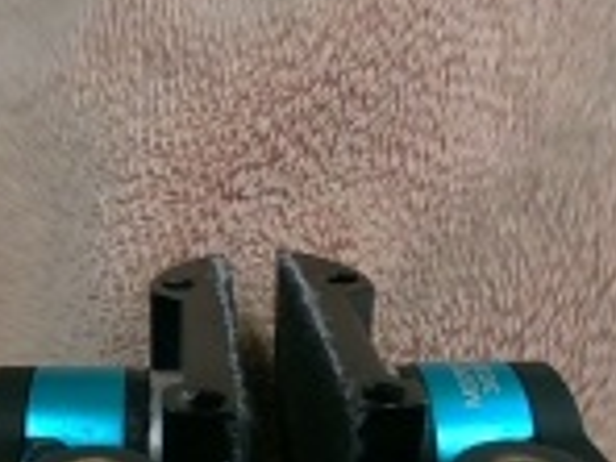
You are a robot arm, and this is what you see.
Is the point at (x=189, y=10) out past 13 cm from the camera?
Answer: yes
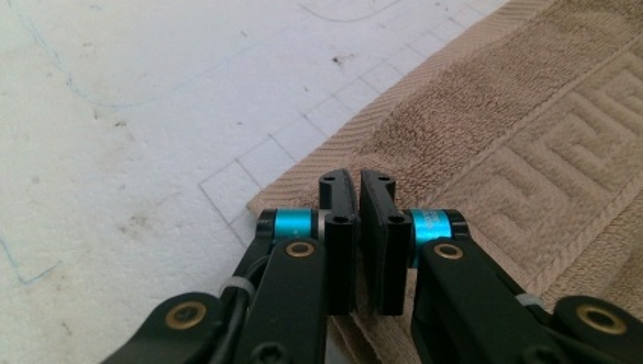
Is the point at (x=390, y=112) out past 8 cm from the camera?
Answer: yes
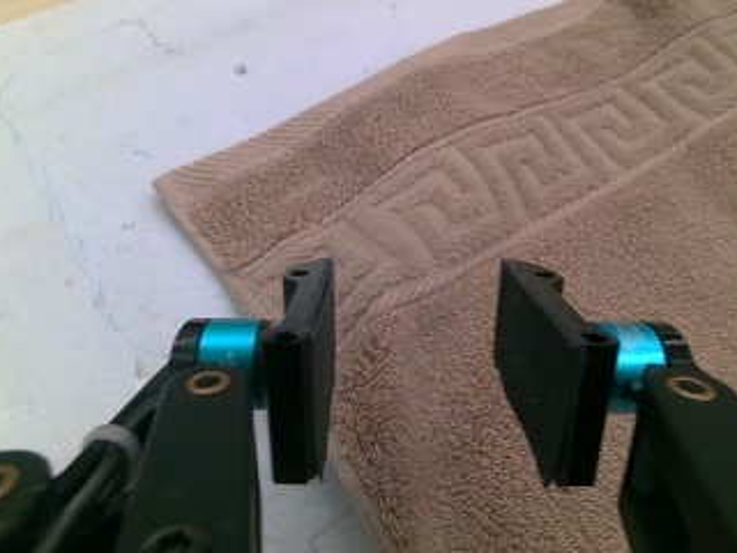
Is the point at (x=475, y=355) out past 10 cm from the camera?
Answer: yes
